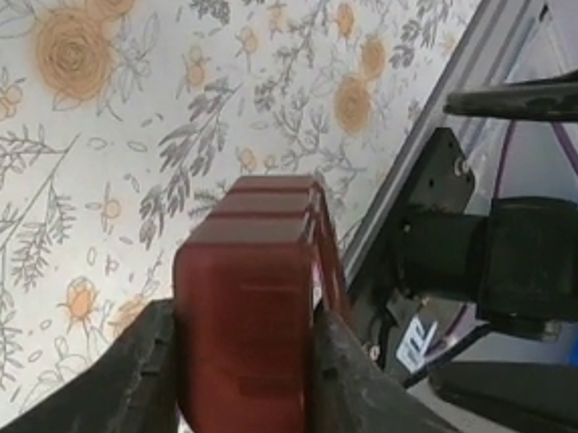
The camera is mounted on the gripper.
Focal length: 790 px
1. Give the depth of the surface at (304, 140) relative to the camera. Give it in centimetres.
Looks like 50.0 centimetres.
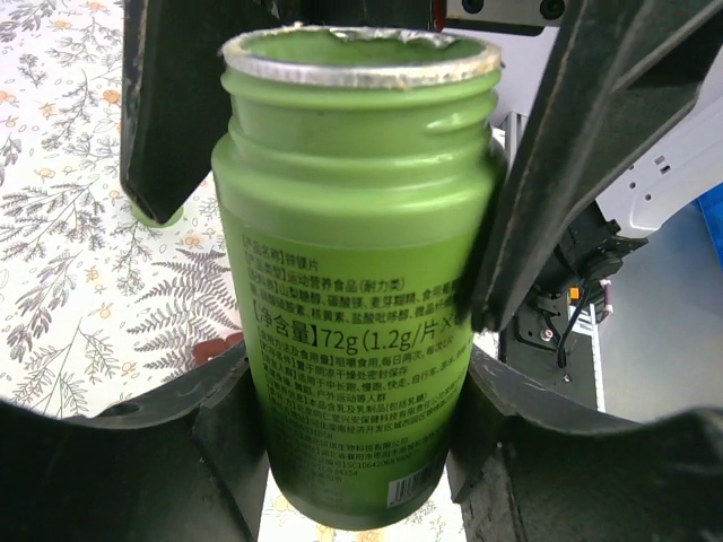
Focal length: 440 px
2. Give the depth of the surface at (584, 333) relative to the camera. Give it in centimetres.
Looks like 54.8 centimetres.
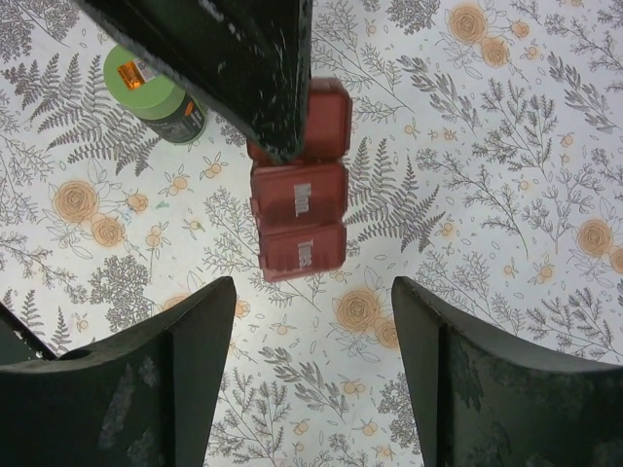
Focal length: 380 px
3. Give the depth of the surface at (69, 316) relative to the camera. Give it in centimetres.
Looks like 35.7 centimetres.
